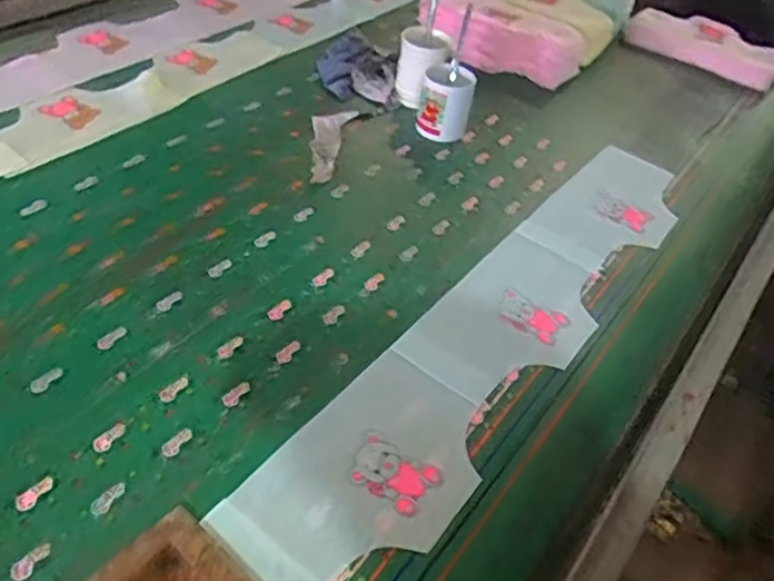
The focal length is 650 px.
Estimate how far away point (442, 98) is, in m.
0.99
